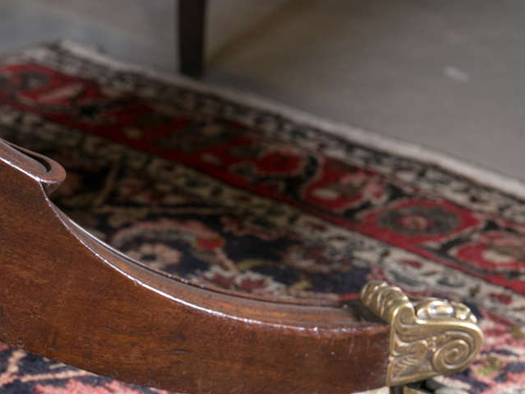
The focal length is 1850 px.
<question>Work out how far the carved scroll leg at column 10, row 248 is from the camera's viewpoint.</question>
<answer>around 94.4 centimetres</answer>
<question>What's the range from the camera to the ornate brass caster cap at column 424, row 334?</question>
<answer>around 105.4 centimetres</answer>
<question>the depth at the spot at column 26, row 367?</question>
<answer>around 118.9 centimetres</answer>
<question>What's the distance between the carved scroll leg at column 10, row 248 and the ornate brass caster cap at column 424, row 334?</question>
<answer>around 25.9 centimetres</answer>
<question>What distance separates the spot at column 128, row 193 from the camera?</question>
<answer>around 146.8 centimetres</answer>
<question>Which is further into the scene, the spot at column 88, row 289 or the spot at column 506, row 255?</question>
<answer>the spot at column 506, row 255</answer>
